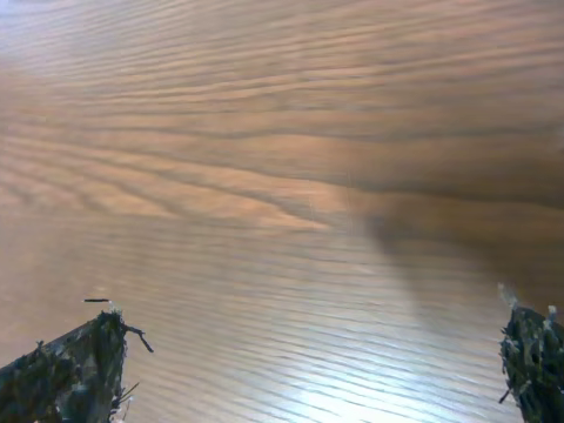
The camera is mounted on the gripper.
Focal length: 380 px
nearest pick (pixel (438, 398), pixel (121, 176)): Pixel (438, 398).
nearest pick (pixel (54, 210), pixel (510, 205)): Pixel (510, 205).
nearest pick (pixel (478, 153), pixel (107, 141)): Pixel (478, 153).
true distance pixel (438, 398) to pixel (54, 210): 299 mm.
